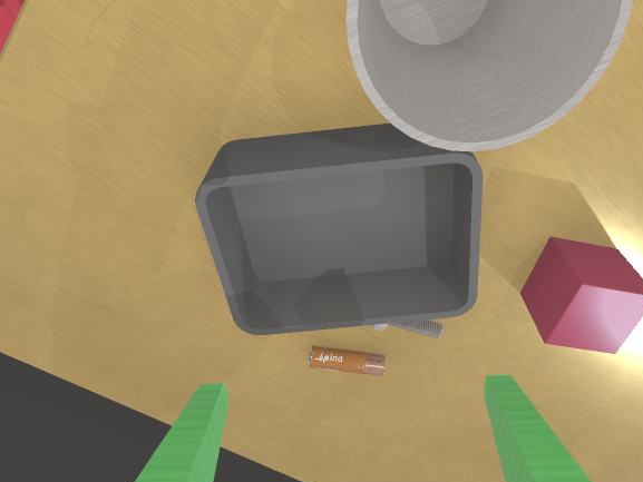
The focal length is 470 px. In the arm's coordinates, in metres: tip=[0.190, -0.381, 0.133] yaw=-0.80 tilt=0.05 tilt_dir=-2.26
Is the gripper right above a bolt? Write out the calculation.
Bolt: at (416, 326)
Spot straight below the gripper: (349, 185)
Error right in the image ≈ 0.040 m
Error up in the image ≈ -0.096 m
Image right, in the arm's axes = (cos(yaw), sin(yaw)) = (cos(-0.80), sin(-0.80)) = (0.697, -0.717)
Image up, in the arm's axes = (-sin(yaw), cos(yaw)) = (0.717, 0.697)
Move = error right × image right + error up × image up = 0.040 × (0.697, -0.717) + (-0.096) × (0.717, 0.697) = (-0.041, -0.096) m
New position = tip + move = (0.190, -0.381) + (-0.041, -0.096) = (0.149, -0.477) m
Distance to move = √((-0.041)² + (-0.096)²) = 0.104 m
Lined up (within 0.02 m)? 0.104 ≥ 0.02, so no
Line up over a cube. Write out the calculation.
Cube: at (585, 296)
Spot straight below the gripper: (349, 185)
Error right in the image ≈ 0.122 m
Error up in the image ≈ -0.048 m
Image right, in the arm's axes = (cos(yaw), sin(yaw)) = (cos(-0.80), sin(-0.80)) = (0.697, -0.717)
Image up, in the arm's axes = (-sin(yaw), cos(yaw)) = (0.717, 0.697)
Move = error right × image right + error up × image up = 0.122 × (0.697, -0.717) + (-0.048) × (0.717, 0.697) = (0.051, -0.121) m
New position = tip + move = (0.190, -0.381) + (0.051, -0.121) = (0.241, -0.502) m
Distance to move = √(0.051² + (-0.121)²) = 0.131 m
Lined up before the move (within 0.02 m)? 0.131 ≥ 0.02, so no
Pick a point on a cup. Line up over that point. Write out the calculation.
Cup: at (484, 45)
Spot straight below the gripper: (349, 185)
Error right in the image ≈ 0.058 m
Error up in the image ≈ 0.074 m
Image right, in the arm's axes = (cos(yaw), sin(yaw)) = (cos(-0.80), sin(-0.80)) = (0.697, -0.717)
Image up, in the arm's axes = (-sin(yaw), cos(yaw)) = (0.717, 0.697)
Move = error right × image right + error up × image up = 0.058 × (0.697, -0.717) + 0.074 × (0.717, 0.697) = (0.093, 0.010) m
New position = tip + move = (0.190, -0.381) + (0.093, 0.010) = (0.283, -0.371) m
Distance to move = √(0.093² + 0.010²) = 0.094 m
Lined up before the move (within 0.02 m)? 0.094 ≥ 0.02, so no
